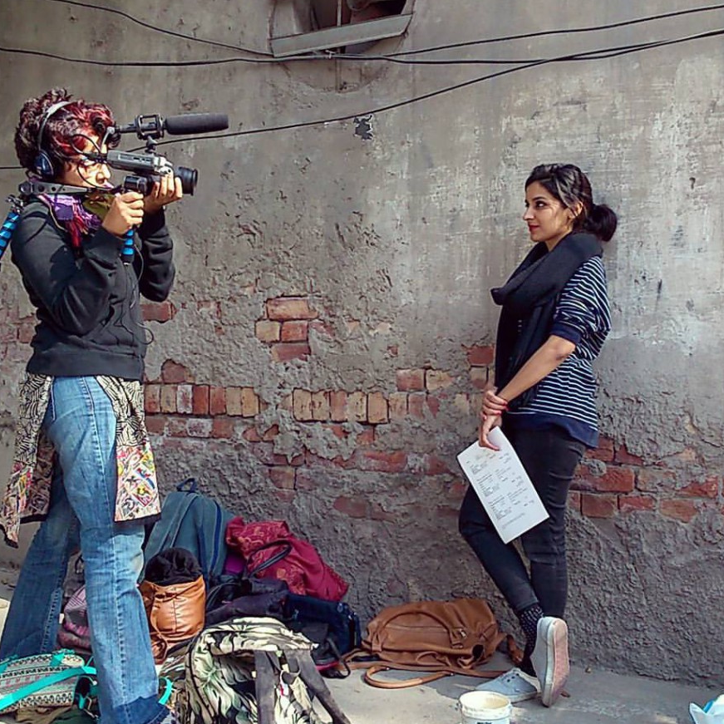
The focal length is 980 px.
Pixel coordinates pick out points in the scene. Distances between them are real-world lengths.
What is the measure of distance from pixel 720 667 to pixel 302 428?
182 centimetres

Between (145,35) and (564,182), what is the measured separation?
7.39 feet

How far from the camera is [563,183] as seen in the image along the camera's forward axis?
326 centimetres

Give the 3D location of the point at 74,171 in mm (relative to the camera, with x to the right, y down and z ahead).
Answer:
(-829, -549, 2829)

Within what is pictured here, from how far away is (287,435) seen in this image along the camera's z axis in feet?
13.7

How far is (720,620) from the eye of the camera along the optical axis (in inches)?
129

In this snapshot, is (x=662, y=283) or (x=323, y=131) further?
(x=323, y=131)

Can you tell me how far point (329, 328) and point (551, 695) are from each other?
169cm

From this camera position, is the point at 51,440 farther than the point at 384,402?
No

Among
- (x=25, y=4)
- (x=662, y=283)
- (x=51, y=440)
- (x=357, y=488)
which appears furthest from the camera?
(x=25, y=4)

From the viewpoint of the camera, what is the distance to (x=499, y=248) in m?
3.66

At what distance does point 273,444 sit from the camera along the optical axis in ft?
13.8

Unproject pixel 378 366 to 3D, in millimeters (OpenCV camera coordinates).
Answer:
(67, 20, 3935)

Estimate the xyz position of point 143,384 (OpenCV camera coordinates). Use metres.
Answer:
(-1.01, 0.10, 4.55)

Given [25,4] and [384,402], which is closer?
[384,402]

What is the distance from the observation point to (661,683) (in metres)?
3.36

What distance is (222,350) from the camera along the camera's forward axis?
170 inches

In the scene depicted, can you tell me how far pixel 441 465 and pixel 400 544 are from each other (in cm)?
37

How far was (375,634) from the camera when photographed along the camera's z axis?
359 centimetres

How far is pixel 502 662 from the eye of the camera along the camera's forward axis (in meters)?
3.54

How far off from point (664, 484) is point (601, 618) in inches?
21.1

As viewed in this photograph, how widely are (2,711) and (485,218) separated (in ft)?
7.65

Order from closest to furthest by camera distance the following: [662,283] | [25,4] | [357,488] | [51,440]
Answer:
[51,440] → [662,283] → [357,488] → [25,4]
